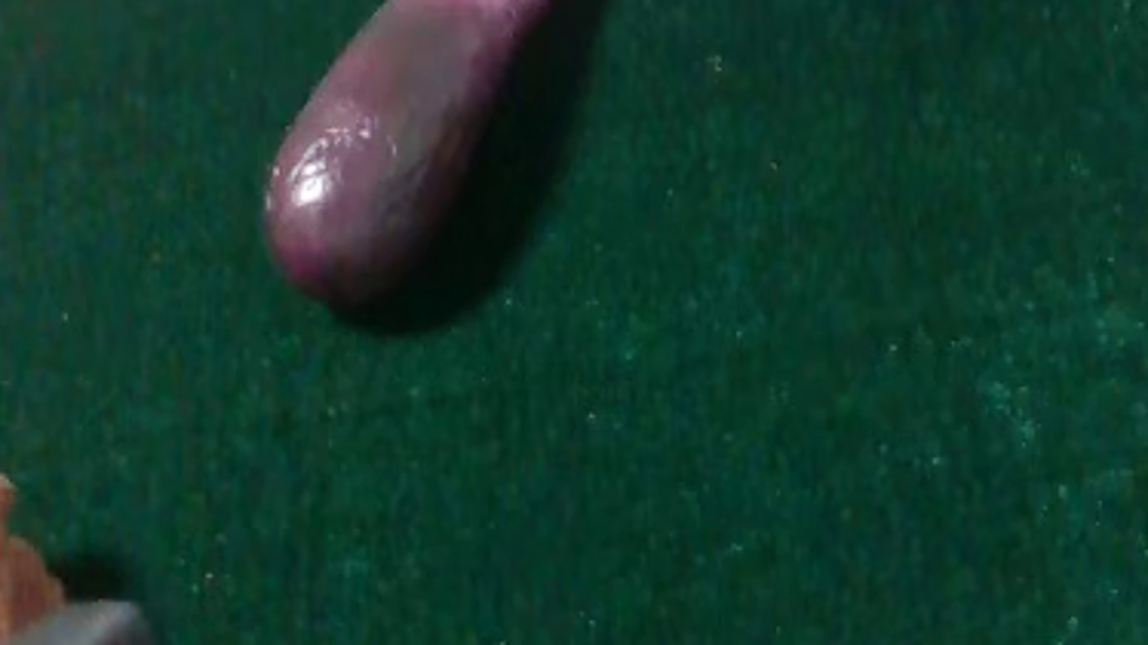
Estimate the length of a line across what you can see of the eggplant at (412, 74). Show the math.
True size ≈ 4.1 cm
Opposite edges: (350, 43), (489, 114)
Size in the image = √((489 - 350)² + (114 - 43)²) = 156 px
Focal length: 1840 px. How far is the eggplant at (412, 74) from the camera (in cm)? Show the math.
Distance = focal length · true size / size in the image = 1840 · 4.1 / 156 = 48.4 cm
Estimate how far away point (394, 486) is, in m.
0.454
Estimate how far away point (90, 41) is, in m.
0.573
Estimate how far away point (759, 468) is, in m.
0.450
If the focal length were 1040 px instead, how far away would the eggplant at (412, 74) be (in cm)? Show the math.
Distance = focal length · true size / size in the image = 1040 · 4.1 / 156 = 27.3 cm
